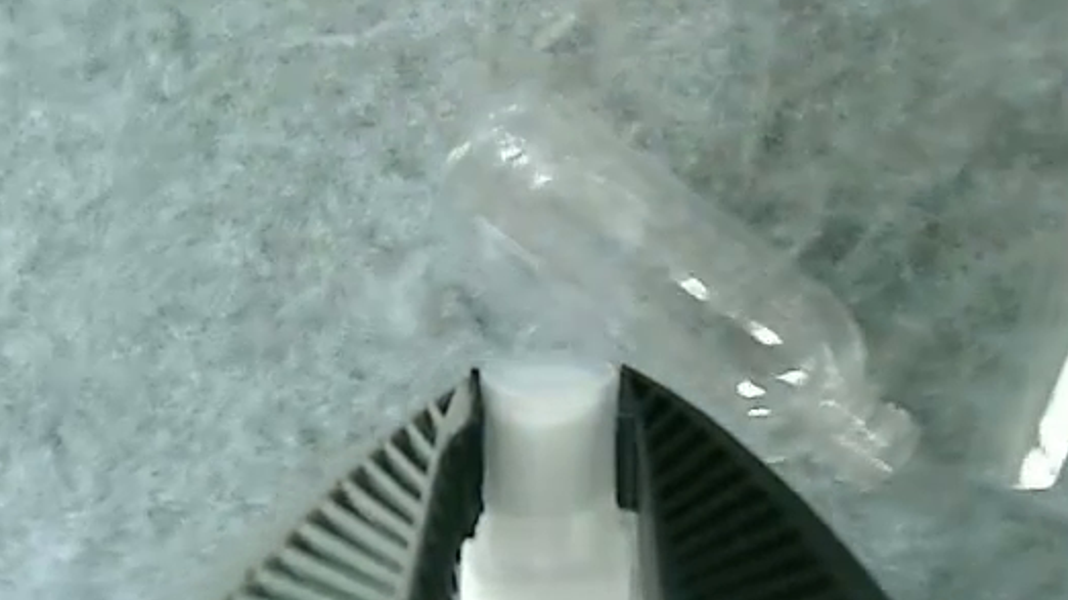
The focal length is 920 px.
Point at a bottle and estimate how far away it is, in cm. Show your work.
Position in the image: (688, 293)
Edges: (466, 134), (907, 458)
Span in pixels = √((907 - 466)² + (458 - 134)²) = 547 px
Real span ≈ 12.6 cm
Distance = focal length × real span / span in pixels = 920 × 12.6 / 547 = 21.2 cm
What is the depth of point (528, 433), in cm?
12.8
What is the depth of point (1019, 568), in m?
0.203
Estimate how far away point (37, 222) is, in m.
0.236
